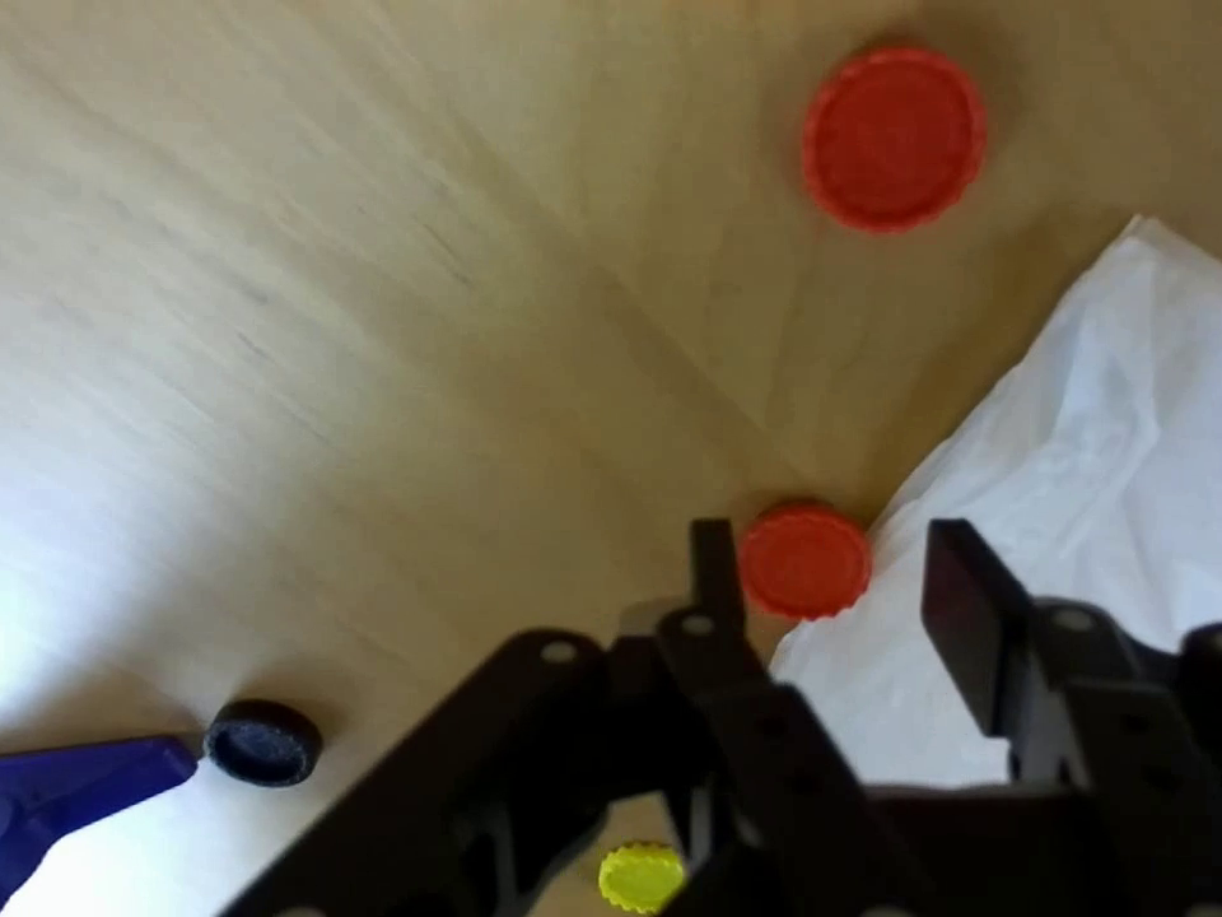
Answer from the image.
- which of the red disc near x=806, y=563 and the yellow disc near x=639, y=879 does the camera see from farther away
- the yellow disc
- Before the grasp: does the black disc near x=264, y=743 fit within a 1.3 centimeters grip aperture?
- no
- Which one is more distant from the lens: the counter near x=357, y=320 or the blue rack?
- the blue rack
